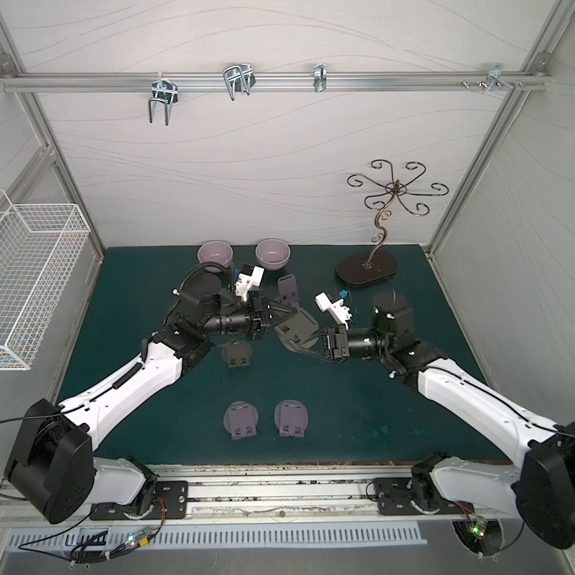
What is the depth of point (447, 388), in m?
0.540
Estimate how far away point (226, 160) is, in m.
1.007
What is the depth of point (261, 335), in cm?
68.7
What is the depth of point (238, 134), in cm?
95.5
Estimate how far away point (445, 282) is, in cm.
121.3
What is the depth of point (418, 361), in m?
0.596
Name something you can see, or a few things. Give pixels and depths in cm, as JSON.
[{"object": "brown metal jewelry stand", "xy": [366, 268], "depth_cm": 116.8}]
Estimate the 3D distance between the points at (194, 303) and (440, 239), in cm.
99.5
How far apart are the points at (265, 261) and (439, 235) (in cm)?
61.4
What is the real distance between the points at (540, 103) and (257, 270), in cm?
78.3
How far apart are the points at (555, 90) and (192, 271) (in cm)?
90.9
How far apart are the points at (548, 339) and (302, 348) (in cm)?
57.4
